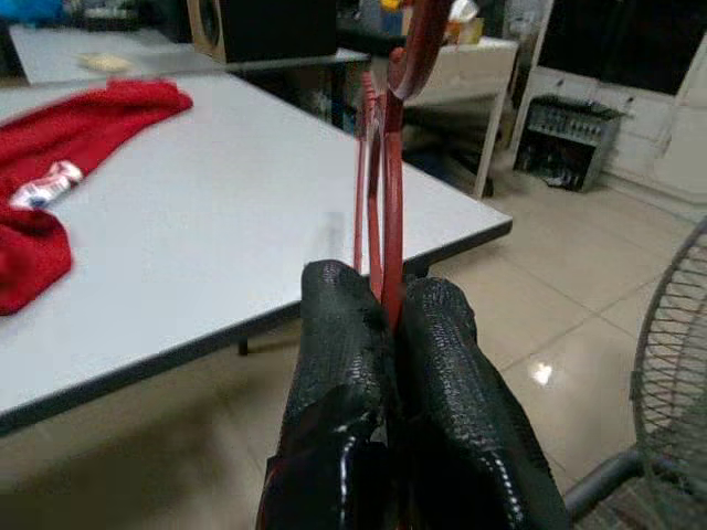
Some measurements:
What is the distance between the camera and the wooden speaker seen at <260, 29>, in inches? Roughly is fine.
=> 35 inches
Tell me how far into the scene pixel <64, 175> sits, measured from the camera. Use inches. Roughly is fine.
=> 16 inches
Looking from the camera, how much further away is pixel <94, 301> than pixel <458, 371>, in inches? Roughly is fine.
=> 8 inches
I'd like to know the distance between the wooden speaker seen at <260, 29> and pixel <64, 175>. Use inches. Roughly is fine.
=> 25 inches
Compare pixel <114, 332> with pixel <69, 193>: which one is closer to the camera?
=> Pixel <114, 332>
Is it the case that pixel <62, 331> is closer to the camera than pixel <394, 61>?
=> No
